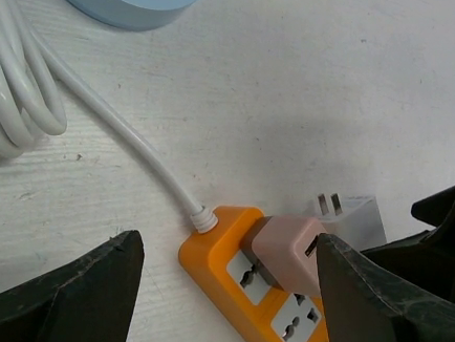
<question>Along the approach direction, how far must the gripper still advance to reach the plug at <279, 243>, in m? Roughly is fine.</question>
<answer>About 0.03 m</answer>
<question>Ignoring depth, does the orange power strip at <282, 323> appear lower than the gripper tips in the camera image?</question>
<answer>Yes</answer>
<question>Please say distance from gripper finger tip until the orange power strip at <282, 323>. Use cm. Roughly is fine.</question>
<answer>About 12 cm</answer>
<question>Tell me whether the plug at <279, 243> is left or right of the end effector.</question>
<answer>Right</answer>
